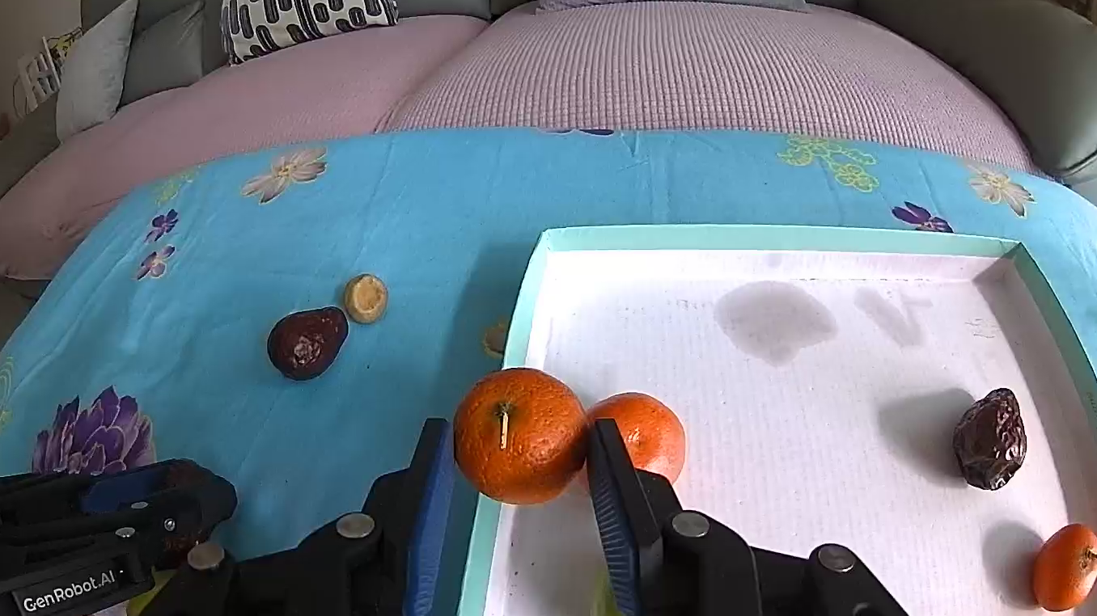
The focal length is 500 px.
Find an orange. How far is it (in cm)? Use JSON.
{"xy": [519, 426], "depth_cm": 11.5}
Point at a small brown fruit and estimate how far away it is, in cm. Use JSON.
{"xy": [304, 342], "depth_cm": 22.0}
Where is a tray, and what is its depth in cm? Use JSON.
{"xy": [821, 360], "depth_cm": 18.8}
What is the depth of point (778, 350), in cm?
19.7
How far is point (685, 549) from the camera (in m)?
0.072
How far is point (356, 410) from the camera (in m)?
0.215
